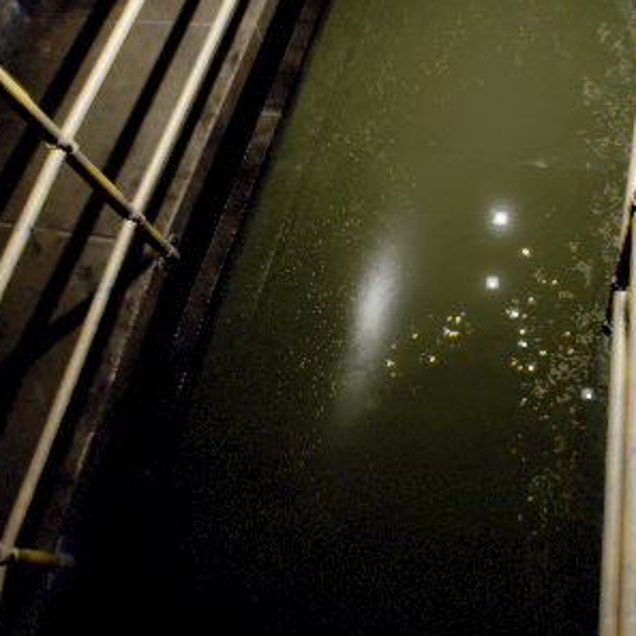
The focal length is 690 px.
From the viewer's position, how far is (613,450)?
1.86 m

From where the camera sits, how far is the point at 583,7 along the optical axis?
4000 mm

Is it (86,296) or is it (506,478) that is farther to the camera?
(506,478)

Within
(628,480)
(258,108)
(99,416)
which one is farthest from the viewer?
(258,108)

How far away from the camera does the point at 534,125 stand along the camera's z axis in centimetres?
378

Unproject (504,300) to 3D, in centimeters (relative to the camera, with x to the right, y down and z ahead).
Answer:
(95, -10, 343)

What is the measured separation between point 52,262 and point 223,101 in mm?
1050

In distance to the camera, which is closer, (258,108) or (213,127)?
(213,127)

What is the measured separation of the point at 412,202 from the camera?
150 inches

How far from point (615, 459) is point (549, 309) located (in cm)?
161

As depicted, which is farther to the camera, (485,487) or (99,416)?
(485,487)

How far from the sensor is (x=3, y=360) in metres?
2.89

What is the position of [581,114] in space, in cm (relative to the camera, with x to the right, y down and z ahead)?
(149, -115, 372)

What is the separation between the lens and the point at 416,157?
12.8 ft

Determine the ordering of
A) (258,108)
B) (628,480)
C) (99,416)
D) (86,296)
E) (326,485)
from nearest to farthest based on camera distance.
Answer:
(628,480)
(99,416)
(86,296)
(326,485)
(258,108)

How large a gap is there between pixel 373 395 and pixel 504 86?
2.00 meters

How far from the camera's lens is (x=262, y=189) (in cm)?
389

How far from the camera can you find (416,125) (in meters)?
4.00

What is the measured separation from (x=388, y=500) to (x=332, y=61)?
2.65 metres

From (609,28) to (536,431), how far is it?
8.10ft

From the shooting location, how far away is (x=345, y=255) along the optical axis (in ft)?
12.4

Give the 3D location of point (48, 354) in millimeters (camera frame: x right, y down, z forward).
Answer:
(-1083, 135, 2835)

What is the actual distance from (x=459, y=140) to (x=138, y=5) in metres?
2.07
